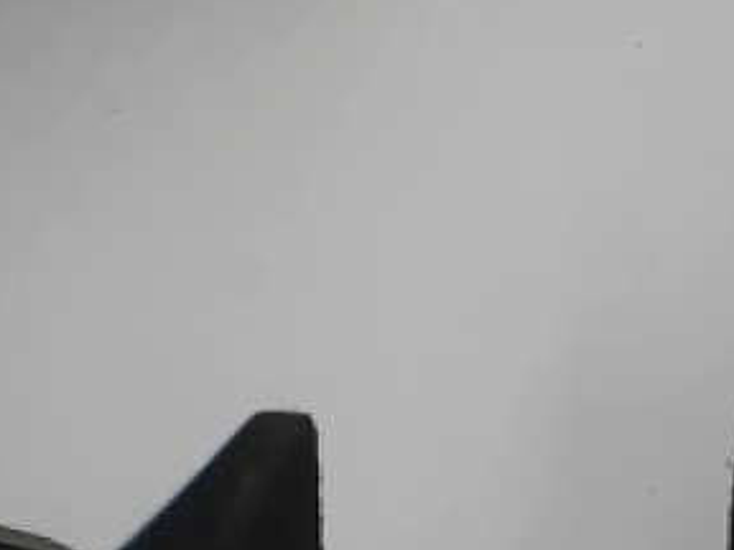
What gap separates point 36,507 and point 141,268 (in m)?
0.07

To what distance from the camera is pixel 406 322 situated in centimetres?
34.2

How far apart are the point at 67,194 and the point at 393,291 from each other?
98 mm

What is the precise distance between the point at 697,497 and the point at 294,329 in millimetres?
116

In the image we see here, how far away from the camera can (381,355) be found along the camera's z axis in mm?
339

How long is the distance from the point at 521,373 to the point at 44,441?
12.4cm

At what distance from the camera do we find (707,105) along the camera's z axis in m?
0.36

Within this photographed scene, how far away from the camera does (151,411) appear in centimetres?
34.1

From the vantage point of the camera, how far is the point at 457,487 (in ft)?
1.05

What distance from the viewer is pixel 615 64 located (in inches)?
14.41

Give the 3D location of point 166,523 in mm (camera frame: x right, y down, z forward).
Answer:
(-15, 19, 97)

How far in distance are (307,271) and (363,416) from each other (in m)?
0.05

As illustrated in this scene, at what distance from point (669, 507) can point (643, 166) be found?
100 millimetres

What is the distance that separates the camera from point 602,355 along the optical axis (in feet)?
1.09

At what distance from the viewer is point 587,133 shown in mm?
360

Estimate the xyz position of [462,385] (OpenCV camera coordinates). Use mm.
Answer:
(25, 30, 332)

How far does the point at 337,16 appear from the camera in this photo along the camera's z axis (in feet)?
1.26

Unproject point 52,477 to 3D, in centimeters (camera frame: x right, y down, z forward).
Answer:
(-7.9, 5.1, 33.6)
